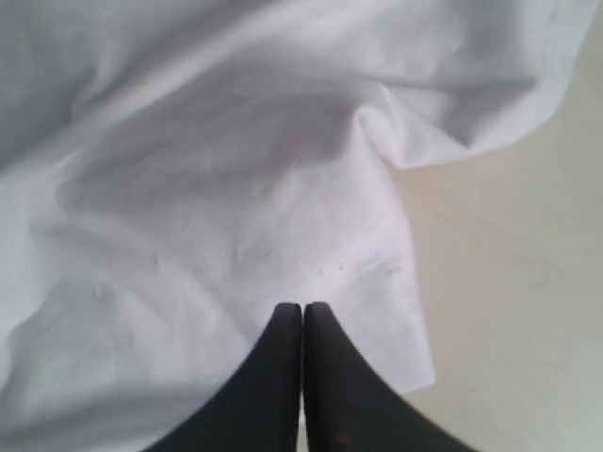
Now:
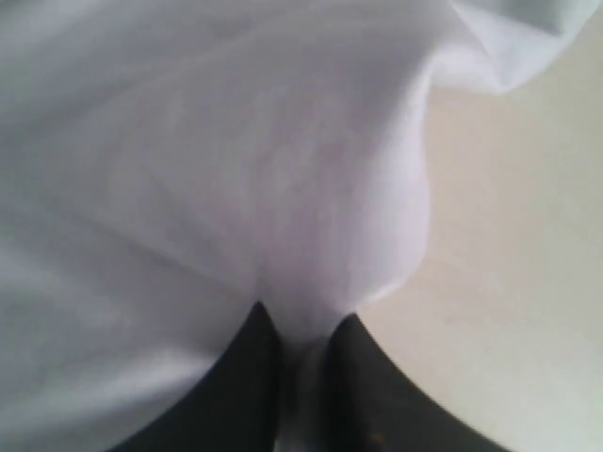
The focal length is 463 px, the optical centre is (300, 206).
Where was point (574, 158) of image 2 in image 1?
out of view
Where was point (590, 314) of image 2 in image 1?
out of view
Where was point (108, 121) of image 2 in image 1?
[250, 141]
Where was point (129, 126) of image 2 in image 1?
[265, 143]
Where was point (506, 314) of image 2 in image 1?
[581, 278]
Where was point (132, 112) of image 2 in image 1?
[266, 132]
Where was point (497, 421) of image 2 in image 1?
[580, 370]
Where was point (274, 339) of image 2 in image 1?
on the gripper
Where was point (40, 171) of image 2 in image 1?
[205, 181]
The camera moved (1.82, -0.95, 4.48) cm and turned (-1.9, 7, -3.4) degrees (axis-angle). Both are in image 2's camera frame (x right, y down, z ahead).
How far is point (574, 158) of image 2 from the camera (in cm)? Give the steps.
In image 1: out of view, so can't triangulate
Estimated depth ≈ 17.7 cm
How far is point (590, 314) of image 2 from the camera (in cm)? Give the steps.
In image 1: out of view, so can't triangulate
Estimated depth ≈ 18.1 cm
